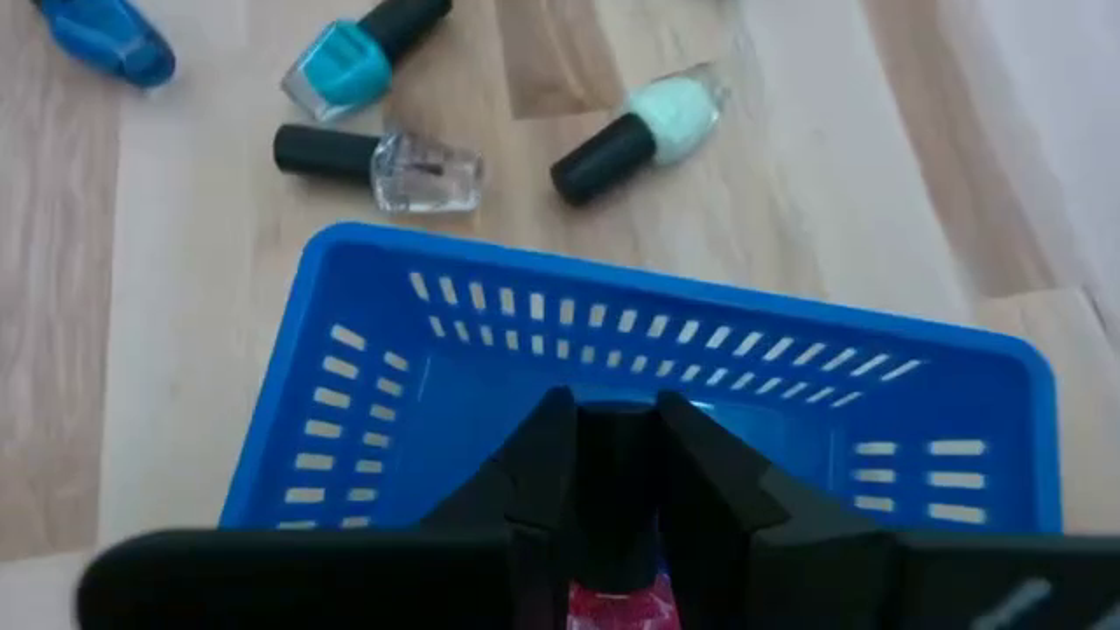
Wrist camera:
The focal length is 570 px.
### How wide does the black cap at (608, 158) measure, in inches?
0.6 inches.

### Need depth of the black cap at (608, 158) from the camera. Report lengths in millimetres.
169 millimetres.

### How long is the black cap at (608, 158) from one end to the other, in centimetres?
3.2 centimetres.

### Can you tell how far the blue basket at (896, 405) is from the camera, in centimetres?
13.9 centimetres.

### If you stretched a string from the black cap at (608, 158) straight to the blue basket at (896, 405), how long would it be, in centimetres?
10.2 centimetres.

